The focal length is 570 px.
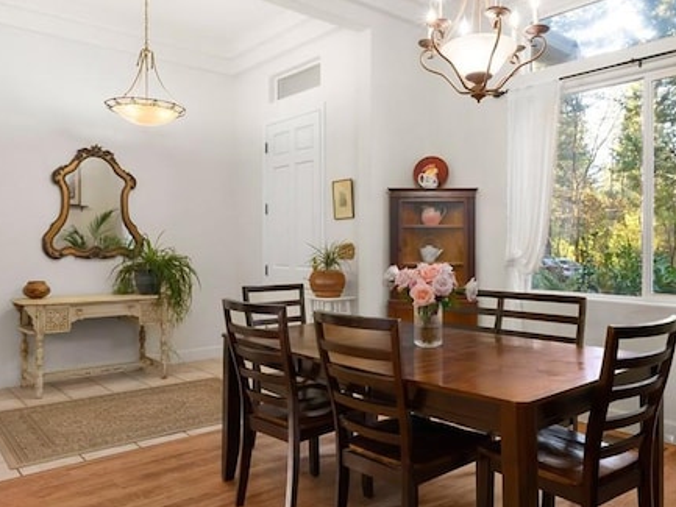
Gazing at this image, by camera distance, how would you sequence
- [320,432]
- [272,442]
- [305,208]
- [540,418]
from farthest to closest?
[305,208]
[272,442]
[320,432]
[540,418]

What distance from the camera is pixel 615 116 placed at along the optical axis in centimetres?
372

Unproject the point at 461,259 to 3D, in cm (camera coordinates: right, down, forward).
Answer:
(96, 5, 432)

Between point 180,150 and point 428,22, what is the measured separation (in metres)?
3.96

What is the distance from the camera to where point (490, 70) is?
2592 millimetres

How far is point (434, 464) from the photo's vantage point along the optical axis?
1.99 metres

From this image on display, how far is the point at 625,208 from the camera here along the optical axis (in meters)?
3.67

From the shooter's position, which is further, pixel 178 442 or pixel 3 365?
pixel 3 365

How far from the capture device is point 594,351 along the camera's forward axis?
236cm

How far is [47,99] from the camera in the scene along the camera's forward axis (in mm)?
5267

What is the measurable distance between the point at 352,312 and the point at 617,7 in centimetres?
291

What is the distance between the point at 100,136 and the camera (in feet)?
18.1

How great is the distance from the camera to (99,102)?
5.53 metres

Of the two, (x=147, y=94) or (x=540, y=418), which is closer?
(x=540, y=418)

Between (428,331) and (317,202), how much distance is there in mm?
2814

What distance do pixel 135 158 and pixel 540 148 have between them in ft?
12.5

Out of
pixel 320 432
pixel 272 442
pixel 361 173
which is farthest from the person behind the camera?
pixel 361 173

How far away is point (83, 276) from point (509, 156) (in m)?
3.91

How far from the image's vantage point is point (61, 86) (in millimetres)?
5334

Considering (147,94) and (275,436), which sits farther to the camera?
(147,94)

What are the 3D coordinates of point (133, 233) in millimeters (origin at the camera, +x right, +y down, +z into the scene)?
(-1932, -189, 5621)

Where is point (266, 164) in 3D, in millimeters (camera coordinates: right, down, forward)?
(-727, -917, 5993)

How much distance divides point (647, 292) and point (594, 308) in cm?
35
